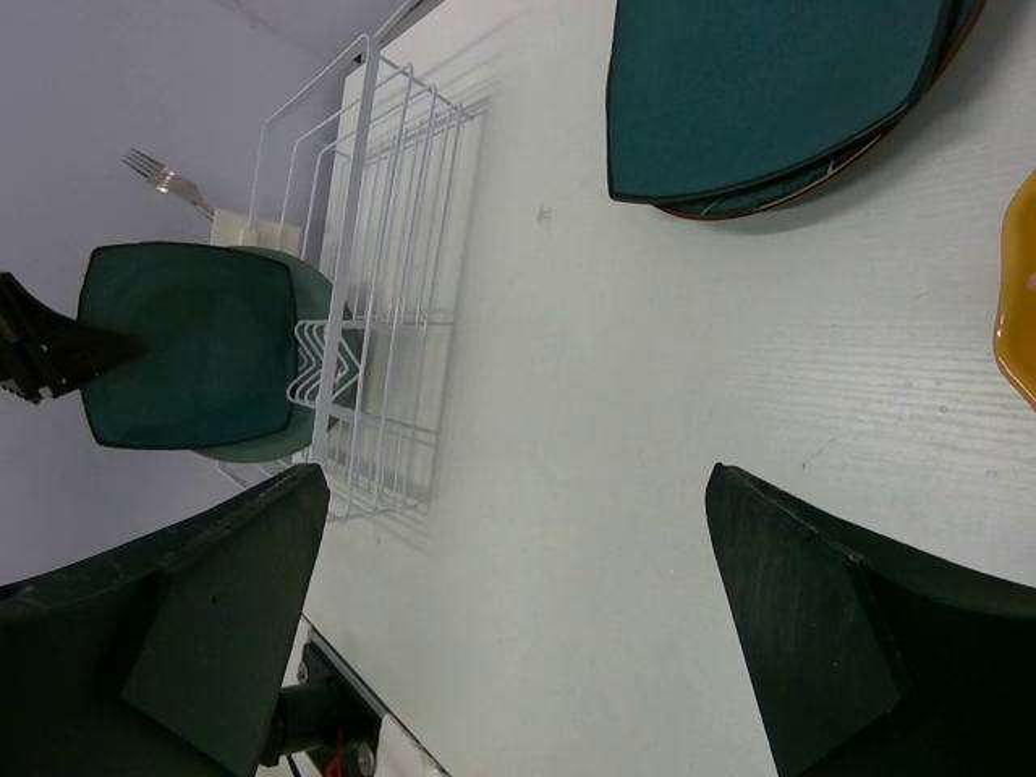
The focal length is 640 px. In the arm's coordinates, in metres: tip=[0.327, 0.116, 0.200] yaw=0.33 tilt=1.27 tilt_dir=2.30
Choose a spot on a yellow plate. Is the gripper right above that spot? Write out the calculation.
Yellow plate: at (1015, 314)
Where the gripper would land: (883, 498)
Gap right in the image ≈ 0.061 m
Gap up in the image ≈ 0.060 m
Image right, in the arm's axes = (cos(yaw), sin(yaw)) = (cos(0.33), sin(0.33)) = (0.946, 0.324)
Image up, in the arm's axes = (-sin(yaw), cos(yaw)) = (-0.324, 0.946)
Move = gap right × image right + gap up × image up = 0.061 × (0.946, 0.324) + 0.060 × (-0.324, 0.946) = (0.038, 0.077) m
Goal = tip + move = (0.327, 0.116) + (0.038, 0.077) = (0.365, 0.193) m
Distance to move = √(0.038² + 0.077²) = 0.086 m
Lined up (within 0.02 m)? 0.086 ≥ 0.02, so no
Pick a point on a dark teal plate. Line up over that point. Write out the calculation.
Dark teal plate: at (732, 93)
Where the gripper would land: (883, 498)
Gap right in the image ≈ -0.034 m
Gap up in the image ≈ 0.201 m
Image right, in the arm's axes = (cos(yaw), sin(yaw)) = (cos(0.33), sin(0.33)) = (0.946, 0.324)
Image up, in the arm's axes = (-sin(yaw), cos(yaw)) = (-0.324, 0.946)
Move = gap right × image right + gap up × image up = -0.034 × (0.946, 0.324) + 0.201 × (-0.324, 0.946) = (-0.097, 0.179) m
Goal = tip + move = (0.327, 0.116) + (-0.097, 0.179) = (0.230, 0.295) m
Distance to move = √((-0.097)² + 0.179²) = 0.204 m
Already lined up (within 0.02 m)? 0.204 ≥ 0.02, so no
